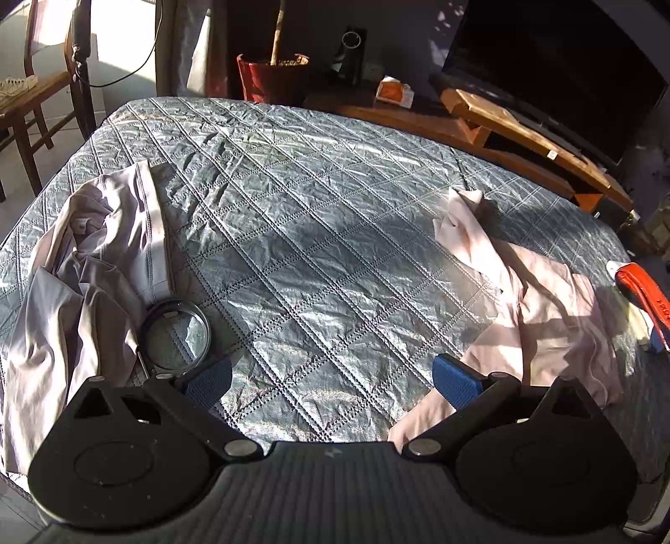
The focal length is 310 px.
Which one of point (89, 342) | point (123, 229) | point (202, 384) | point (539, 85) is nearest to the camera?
point (202, 384)

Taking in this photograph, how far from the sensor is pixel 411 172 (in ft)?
1.200

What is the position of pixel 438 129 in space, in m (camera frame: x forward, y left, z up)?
(0.734, -0.284, 0.417)

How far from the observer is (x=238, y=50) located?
0.673 metres

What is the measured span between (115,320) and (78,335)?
1.22 inches

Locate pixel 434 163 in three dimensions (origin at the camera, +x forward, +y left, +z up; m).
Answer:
(0.383, -0.138, 0.161)

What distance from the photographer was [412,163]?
0.373 metres

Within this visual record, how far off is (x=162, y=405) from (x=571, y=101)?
3.858 ft

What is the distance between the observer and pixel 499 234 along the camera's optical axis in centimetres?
33.1

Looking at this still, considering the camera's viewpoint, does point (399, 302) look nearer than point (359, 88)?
Yes

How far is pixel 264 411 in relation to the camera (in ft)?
0.569

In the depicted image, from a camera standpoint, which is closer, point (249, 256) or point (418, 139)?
point (249, 256)

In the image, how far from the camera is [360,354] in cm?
20.9

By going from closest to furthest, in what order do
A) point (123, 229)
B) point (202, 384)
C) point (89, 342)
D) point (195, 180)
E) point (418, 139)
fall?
point (202, 384) → point (89, 342) → point (123, 229) → point (195, 180) → point (418, 139)

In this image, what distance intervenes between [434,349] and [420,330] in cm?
1.8

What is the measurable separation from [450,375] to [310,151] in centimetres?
31.2

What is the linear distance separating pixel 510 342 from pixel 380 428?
135mm

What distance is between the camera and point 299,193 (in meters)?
0.293

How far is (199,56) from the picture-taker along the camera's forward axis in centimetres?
60.4

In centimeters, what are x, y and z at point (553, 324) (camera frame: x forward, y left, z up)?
(25.3, -22.1, -4.2)

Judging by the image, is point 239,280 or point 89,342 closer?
point 89,342

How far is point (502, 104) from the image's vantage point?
732 millimetres

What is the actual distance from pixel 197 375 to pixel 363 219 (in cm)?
23.0
